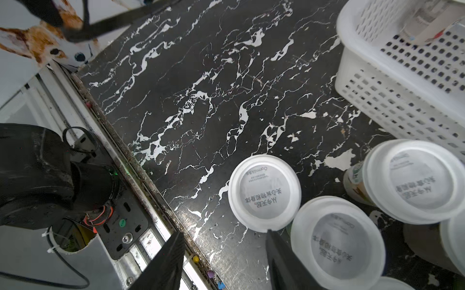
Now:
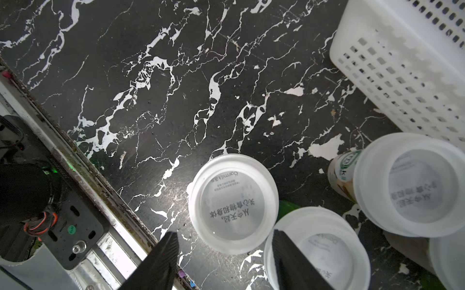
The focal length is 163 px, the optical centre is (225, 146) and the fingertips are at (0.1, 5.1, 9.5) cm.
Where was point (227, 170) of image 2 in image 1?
[259, 164]
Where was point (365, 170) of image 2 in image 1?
[370, 167]
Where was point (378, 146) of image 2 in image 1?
[379, 149]
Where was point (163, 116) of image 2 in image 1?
[202, 133]
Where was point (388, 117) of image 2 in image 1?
[392, 135]
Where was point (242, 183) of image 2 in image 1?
[270, 176]
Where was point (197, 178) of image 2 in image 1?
[235, 171]
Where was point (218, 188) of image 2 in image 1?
[251, 180]
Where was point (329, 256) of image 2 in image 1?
[347, 239]
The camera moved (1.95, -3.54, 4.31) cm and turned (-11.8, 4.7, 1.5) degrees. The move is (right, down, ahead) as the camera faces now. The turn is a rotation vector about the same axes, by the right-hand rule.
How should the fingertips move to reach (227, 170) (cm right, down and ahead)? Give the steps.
Same point in image 1: (259, 164)
Lens distortion: small
With the camera's turn undone = (259, 164) rotated by (11.8, -4.7, -1.5) degrees = (245, 130)
Parallax in y = 130 - 170 = -40 px
Pixels from centre = 130 - 146 = -16 px
Depth = (focal length · move down - pixels from centre · move ahead) / parallax = (163 · (-3.54) - (-16) · 4.31) / (-40) = (-577.02 - (-68.96)) / (-40) = -508.06 / (-40) = 12.7 cm
Right of the camera ≈ 0.2 cm
Down from the camera ≈ 1.7 cm
Offset = (right, down, depth) - fingertips = (0.2, 1.7, 12.7) - (0.1, 5.1, 9.5) = (0.1, -3.4, 3.2) cm
Between the fingers? no
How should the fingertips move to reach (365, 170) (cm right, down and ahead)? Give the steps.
Same point in image 1: (370, 167)
Lens distortion: small
With the camera's turn undone = (370, 167) rotated by (11.8, -4.7, -1.5) degrees = (347, 130)
Parallax in y = 130 - 170 = -40 px
Pixels from centre = 130 - 146 = -16 px
Depth = (focal length · move down - pixels from centre · move ahead) / parallax = (163 · (-3.54) - (-16) · 4.31) / (-40) = (-577.02 - (-68.96)) / (-40) = -508.06 / (-40) = 12.7 cm
Right of the camera = (x - centre x) · depth / focal length = (365 - 225) · 12.7 / 163 = 10.9 cm
Down from the camera = (y - centre y) · depth / focal length = (170 - 146) · 12.7 / 163 = 1.9 cm
Offset = (right, down, depth) - fingertips = (10.9, 1.9, 12.7) - (0.1, 5.1, 9.5) = (10.8, -3.2, 3.2) cm
Between the fingers? no
